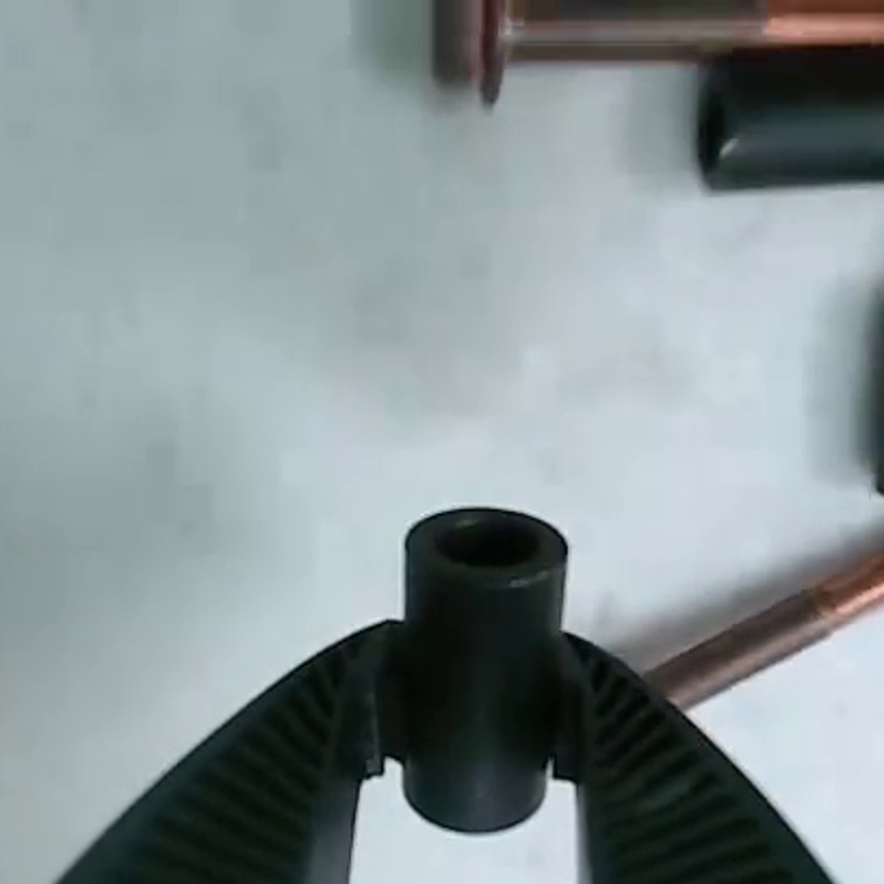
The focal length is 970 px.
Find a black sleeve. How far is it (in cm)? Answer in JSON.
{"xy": [484, 653], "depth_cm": 11.9}
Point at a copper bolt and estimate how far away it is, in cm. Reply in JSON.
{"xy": [813, 614], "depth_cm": 17.0}
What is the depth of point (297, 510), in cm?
17.0
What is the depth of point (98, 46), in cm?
14.7
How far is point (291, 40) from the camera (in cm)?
14.8
